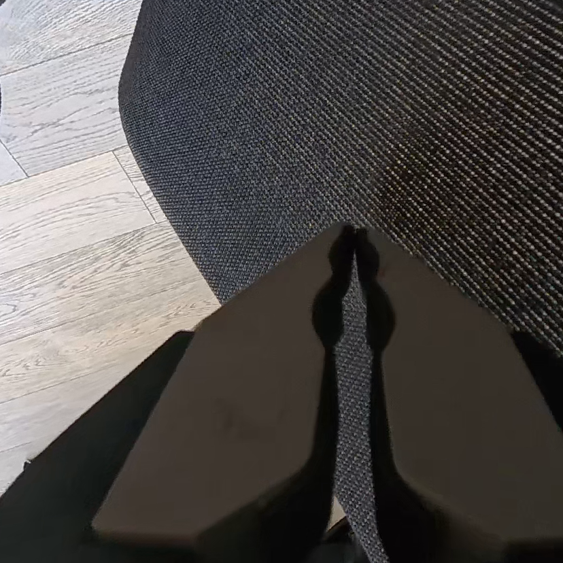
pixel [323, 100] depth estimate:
16.7 centimeters
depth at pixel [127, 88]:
26.8 centimeters
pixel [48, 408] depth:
143.7 centimeters
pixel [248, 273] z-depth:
19.3 centimeters
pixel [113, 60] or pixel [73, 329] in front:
pixel [113, 60]
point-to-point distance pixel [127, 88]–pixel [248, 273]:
12.9 centimeters
